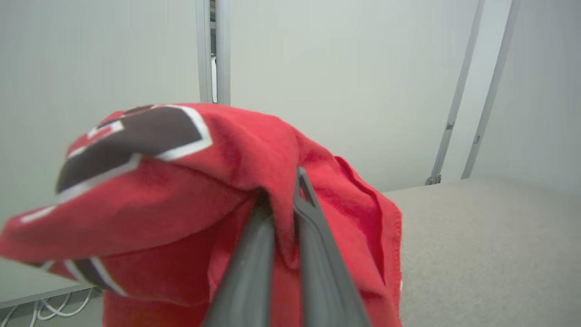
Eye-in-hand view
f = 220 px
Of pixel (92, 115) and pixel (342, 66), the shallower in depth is pixel (92, 115).
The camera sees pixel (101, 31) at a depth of 0.434 metres.
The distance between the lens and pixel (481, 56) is 0.938 metres.
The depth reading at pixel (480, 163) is 1.043 metres.
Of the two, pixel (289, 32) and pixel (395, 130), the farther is pixel (395, 130).
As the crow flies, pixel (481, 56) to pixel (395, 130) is 0.518 metres.
